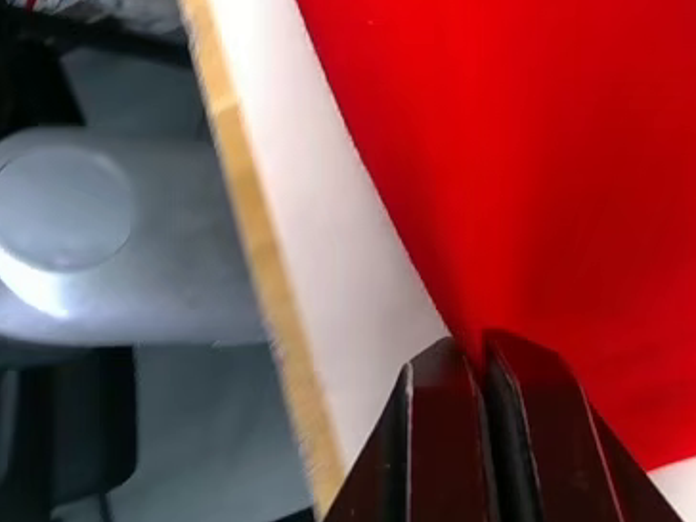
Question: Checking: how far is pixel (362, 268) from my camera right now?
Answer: ~12.9 centimeters

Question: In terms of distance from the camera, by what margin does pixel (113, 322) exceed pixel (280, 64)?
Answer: ~18.1 centimeters

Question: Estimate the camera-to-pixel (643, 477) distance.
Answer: ~6.4 centimeters

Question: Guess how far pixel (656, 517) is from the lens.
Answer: ~6.1 centimeters

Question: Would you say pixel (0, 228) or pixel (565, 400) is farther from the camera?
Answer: pixel (0, 228)

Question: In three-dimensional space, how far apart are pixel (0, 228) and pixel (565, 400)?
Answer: ~30.0 centimeters

